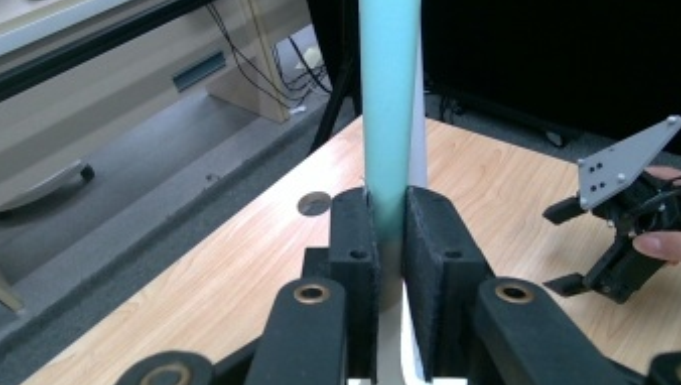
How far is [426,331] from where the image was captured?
0.083 m

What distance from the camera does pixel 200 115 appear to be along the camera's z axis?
204.3 centimetres

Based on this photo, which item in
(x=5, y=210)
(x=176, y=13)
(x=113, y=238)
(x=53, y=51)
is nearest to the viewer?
(x=53, y=51)

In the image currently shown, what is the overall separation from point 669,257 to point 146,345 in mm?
515

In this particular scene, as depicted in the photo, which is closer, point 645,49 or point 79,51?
point 79,51

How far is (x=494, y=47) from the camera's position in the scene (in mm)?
1390

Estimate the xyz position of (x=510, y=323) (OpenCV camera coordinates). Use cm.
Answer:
(2.4, 1.9, 6.2)

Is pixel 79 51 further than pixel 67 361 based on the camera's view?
Yes

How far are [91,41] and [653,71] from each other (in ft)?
4.387

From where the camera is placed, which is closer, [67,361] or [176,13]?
[67,361]

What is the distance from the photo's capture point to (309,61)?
2225 mm

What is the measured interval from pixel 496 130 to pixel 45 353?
5.442 feet

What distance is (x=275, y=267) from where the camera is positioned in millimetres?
542

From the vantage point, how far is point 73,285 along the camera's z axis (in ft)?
4.587

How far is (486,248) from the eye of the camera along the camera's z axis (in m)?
0.506

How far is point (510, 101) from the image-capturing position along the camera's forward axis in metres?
1.480

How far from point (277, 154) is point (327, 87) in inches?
19.34

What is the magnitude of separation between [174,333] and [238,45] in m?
1.323

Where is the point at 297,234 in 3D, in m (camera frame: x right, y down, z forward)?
(-0.057, 0.056, 0.575)

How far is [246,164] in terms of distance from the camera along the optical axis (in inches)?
67.67

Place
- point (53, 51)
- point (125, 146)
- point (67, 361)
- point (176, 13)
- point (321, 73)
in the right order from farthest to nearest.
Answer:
1. point (321, 73)
2. point (125, 146)
3. point (176, 13)
4. point (53, 51)
5. point (67, 361)

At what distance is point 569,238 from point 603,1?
87.7 centimetres

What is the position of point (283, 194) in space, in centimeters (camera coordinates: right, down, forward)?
(-8.3, 0.3, 63.8)
